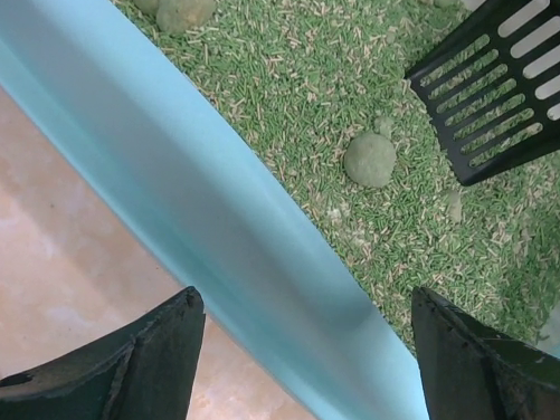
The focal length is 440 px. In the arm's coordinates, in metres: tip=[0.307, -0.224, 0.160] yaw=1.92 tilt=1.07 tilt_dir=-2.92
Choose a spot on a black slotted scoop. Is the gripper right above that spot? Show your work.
Black slotted scoop: at (519, 85)
Where the gripper would land: (308, 299)
Gap right in the picture ~ 0.158 m
Gap up in the picture ~ 0.146 m
Picture right, in the arm's axes = (cos(yaw), sin(yaw)) = (cos(1.92), sin(1.92)) = (-0.342, 0.940)
Picture up, in the arm's axes = (-sin(yaw), cos(yaw)) = (-0.940, -0.342)
Move = gap right * picture right + gap up * picture up = 0.158 * (-0.342, 0.940) + 0.146 * (-0.940, -0.342) = (-0.191, 0.099) m
Goal = tip + move = (0.307, -0.224) + (-0.191, 0.099) = (0.116, -0.125) m
Distance to move = sqrt((-0.191)**2 + 0.099**2) = 0.215 m
Lined up (within 0.02 m)? 0.215 >= 0.02, so no
